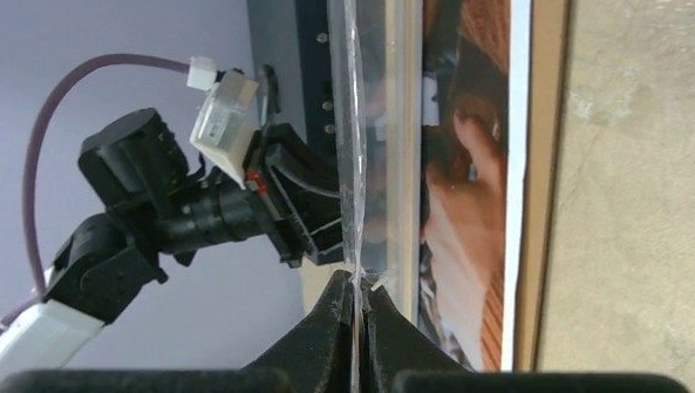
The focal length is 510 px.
**Checking: how far is the surface at column 483, row 32 from the surface at column 559, row 176 in m? A rough figure will do.**
Roughly 0.10 m in a straight line.

**Which one is less deep in the scene, the surface at column 15, row 340 or the surface at column 682, row 110?**
That's the surface at column 682, row 110.

**Work out which of the surface at column 252, row 142 and the surface at column 483, row 32 is closer to the camera.**
Going with the surface at column 483, row 32.

**Range to the surface at column 559, row 176 in m? A rough figure will do.**
The surface at column 559, row 176 sits about 0.25 m away.

**How far does the surface at column 458, row 345 lie from the point of view of this shot in m? A rough figure will do.**
It's about 0.36 m away.

**How far does the surface at column 204, row 143 lie from the point of view of this shot in m? A rough figure will do.**
0.35 m or so.

